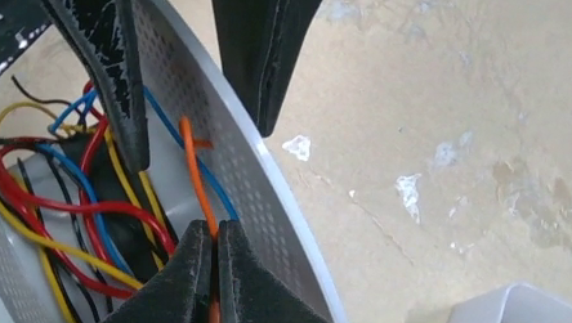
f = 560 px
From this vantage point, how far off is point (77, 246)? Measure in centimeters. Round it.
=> About 16 cm
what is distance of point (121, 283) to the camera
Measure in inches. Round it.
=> About 6 in
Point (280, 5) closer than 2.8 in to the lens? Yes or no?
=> No
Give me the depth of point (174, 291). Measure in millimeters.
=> About 92 mm
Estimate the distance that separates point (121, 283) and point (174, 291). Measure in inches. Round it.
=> About 3 in
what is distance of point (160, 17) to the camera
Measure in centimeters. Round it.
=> About 13 cm
